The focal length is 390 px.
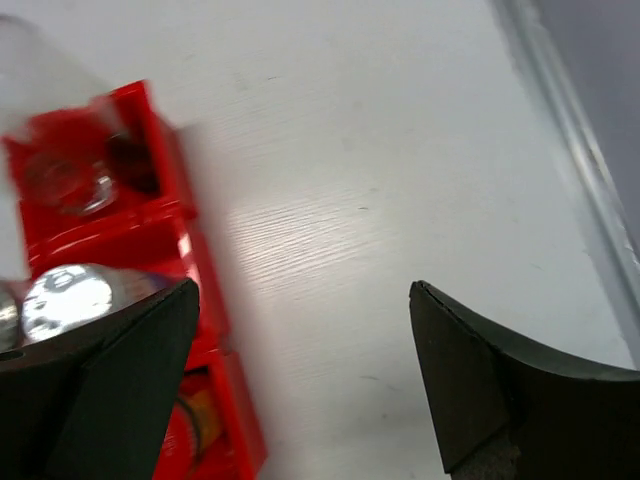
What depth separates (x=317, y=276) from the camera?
38.1 centimetres

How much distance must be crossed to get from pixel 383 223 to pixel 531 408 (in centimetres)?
32.3

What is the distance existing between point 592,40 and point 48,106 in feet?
1.527

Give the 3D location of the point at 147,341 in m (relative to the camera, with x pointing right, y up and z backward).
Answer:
(-0.047, -0.026, -0.106)

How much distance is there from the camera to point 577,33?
387 mm

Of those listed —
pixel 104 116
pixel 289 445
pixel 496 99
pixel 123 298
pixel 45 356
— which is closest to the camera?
pixel 45 356

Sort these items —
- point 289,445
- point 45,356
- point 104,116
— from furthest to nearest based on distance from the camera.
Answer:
1. point 289,445
2. point 104,116
3. point 45,356

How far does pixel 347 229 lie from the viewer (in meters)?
0.385

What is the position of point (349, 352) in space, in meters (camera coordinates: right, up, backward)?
(0.027, -0.100, -0.367)

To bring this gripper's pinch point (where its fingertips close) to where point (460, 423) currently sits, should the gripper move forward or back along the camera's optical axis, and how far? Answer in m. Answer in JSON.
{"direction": "back", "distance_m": 0.054}

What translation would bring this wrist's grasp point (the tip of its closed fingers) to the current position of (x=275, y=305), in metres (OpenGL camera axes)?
(-0.037, -0.041, -0.231)

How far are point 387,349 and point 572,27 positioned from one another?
14.63 inches

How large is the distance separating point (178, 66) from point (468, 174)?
33.0 cm

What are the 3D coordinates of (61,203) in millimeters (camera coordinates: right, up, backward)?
(-244, 40, -366)

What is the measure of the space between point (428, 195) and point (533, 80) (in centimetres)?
16.9

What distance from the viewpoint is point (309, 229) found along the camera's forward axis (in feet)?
1.274

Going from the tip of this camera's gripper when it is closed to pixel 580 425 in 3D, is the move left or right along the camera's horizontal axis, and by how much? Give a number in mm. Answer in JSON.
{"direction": "right", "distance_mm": 42}

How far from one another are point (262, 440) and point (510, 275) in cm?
27.6

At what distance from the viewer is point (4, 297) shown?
0.243 meters

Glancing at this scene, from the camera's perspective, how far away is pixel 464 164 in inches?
15.14

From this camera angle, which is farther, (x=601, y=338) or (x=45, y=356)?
(x=601, y=338)

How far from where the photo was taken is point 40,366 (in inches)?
2.71

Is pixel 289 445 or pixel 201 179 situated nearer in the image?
pixel 289 445

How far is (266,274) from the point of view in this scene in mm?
385

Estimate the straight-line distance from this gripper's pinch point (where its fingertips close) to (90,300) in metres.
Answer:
0.163

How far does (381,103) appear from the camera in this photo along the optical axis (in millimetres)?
402

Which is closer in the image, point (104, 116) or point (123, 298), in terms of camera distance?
point (123, 298)
